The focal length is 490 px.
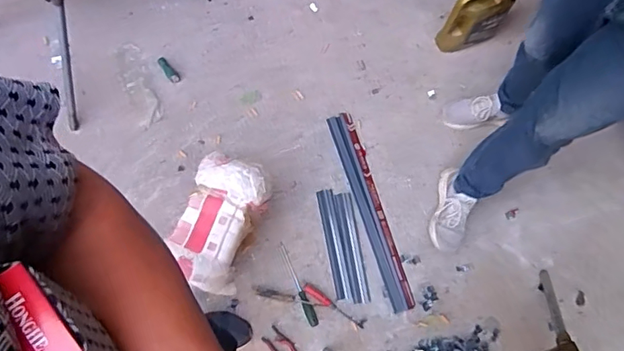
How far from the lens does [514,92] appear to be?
1.414m

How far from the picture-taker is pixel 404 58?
1633 millimetres

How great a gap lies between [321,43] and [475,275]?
2.878 feet

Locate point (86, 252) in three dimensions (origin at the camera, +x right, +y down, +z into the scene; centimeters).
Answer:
(-15.9, 5.4, 33.5)

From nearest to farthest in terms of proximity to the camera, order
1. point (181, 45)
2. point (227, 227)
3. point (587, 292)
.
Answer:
point (227, 227) → point (587, 292) → point (181, 45)

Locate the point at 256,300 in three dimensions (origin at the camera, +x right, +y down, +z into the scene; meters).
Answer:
(-0.159, 0.359, 1.383)

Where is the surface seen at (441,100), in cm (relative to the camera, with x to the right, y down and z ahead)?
(41.7, -24.2, 160.1)

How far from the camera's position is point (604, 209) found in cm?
149.6

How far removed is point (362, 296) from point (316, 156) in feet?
1.466

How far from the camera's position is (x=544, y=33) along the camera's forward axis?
1.075 m

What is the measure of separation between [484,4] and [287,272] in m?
0.970

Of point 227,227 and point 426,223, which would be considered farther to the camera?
point 426,223

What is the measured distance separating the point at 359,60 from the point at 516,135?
2.098 feet

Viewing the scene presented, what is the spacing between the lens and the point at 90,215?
1.106 feet

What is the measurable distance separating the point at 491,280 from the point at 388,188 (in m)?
0.395

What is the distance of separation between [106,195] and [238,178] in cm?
92.4

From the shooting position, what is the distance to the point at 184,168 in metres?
1.505

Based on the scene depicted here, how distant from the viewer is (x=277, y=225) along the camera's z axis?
1461 millimetres

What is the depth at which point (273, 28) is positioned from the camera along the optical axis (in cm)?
164.7

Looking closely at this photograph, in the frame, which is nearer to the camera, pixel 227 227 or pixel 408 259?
pixel 227 227

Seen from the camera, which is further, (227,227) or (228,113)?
(228,113)

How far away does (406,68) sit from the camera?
5.312ft

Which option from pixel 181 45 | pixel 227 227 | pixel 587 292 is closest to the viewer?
pixel 227 227
